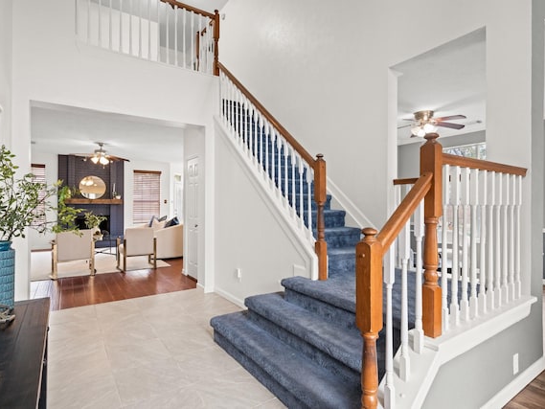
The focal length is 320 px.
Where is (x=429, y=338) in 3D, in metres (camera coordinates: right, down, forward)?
(0.82, 0.70, 1.70)

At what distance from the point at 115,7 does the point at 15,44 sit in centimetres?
338

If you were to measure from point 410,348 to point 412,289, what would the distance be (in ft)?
3.03

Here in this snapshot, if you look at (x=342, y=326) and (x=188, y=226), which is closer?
(x=342, y=326)

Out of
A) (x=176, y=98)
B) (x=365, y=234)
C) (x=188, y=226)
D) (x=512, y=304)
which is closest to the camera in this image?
(x=365, y=234)

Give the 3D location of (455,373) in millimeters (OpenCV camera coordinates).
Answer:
(1014, 935, 1822)

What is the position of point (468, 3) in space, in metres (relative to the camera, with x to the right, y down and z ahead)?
(1.67, -1.72, 2.80)

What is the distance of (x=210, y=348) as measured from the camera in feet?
9.59

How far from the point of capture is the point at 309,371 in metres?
2.12

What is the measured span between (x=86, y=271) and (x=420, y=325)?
6.25 meters

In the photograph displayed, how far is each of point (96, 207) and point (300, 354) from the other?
954cm

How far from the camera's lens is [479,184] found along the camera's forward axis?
2.19 m

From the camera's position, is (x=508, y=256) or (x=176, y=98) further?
(x=176, y=98)

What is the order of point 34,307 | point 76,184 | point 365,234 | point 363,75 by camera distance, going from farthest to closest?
point 76,184 > point 363,75 > point 34,307 > point 365,234

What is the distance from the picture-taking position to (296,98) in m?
4.90

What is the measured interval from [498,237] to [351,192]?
6.15 feet

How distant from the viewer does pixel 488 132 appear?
8.91 feet

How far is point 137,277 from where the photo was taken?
5.72 m

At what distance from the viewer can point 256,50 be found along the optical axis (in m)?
6.05

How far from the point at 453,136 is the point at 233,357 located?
629cm

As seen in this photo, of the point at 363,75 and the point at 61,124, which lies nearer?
the point at 363,75

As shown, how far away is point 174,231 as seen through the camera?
7.53 m

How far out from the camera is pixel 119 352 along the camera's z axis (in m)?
2.81
